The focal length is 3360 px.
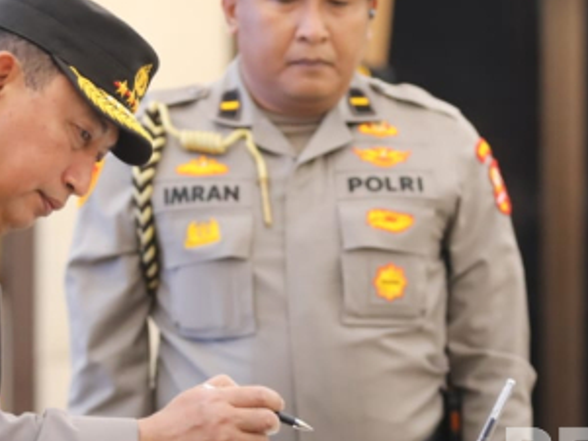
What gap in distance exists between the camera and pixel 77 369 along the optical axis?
5.32 metres

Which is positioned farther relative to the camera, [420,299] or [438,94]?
[438,94]

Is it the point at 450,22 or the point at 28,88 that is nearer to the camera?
the point at 28,88

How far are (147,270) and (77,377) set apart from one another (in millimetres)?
207

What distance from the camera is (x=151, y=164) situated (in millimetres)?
5404

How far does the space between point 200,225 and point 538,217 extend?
520 cm

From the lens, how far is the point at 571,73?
1026 centimetres

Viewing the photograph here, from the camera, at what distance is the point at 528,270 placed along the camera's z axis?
10.4 metres

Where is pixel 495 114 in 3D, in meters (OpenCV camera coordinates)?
(0.63, -0.33, 10.48)

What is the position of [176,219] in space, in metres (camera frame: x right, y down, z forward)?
(-0.18, 0.00, 5.32)

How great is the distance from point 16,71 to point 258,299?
1573mm

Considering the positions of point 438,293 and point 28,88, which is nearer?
point 28,88

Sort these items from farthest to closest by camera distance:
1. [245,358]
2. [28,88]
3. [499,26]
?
[499,26], [245,358], [28,88]

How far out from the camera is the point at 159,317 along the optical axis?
5432mm

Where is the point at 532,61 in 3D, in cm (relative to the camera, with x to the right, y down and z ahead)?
(74, -49, 1044)

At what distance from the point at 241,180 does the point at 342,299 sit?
0.92 feet

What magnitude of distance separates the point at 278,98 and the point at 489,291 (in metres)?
0.47

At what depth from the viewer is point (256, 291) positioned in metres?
5.25

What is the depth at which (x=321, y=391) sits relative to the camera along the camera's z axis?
16.8 ft

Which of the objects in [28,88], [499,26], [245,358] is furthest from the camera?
[499,26]

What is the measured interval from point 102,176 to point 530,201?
510 centimetres

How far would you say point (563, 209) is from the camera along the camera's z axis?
33.7 ft

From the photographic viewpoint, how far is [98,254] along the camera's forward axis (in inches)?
211
